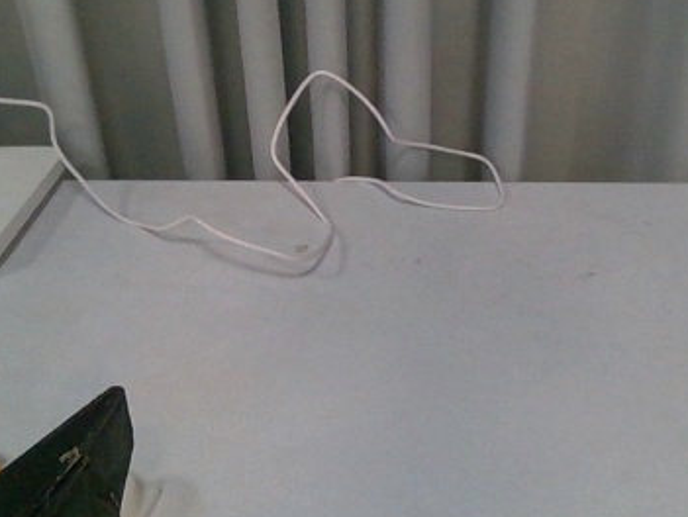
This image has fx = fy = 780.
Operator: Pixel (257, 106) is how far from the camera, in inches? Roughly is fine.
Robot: 23
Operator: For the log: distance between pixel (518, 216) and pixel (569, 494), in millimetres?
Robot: 244
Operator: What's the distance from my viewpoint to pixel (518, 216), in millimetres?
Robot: 542
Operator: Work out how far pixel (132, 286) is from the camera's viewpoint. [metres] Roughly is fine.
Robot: 0.48
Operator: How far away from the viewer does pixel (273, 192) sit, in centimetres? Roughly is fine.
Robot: 58
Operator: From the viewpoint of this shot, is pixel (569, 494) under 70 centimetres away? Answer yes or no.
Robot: Yes.
